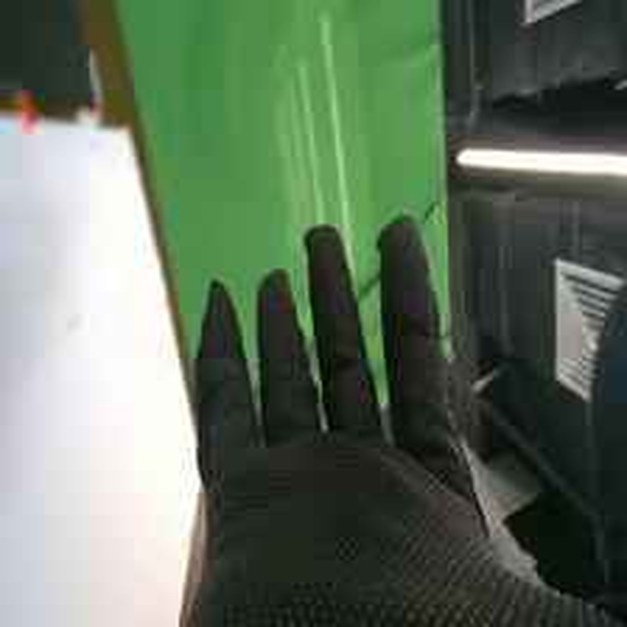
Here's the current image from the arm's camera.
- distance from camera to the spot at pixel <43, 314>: 22 centimeters
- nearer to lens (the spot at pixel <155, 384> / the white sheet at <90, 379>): the white sheet at <90, 379>
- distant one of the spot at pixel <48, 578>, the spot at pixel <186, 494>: the spot at pixel <186, 494>
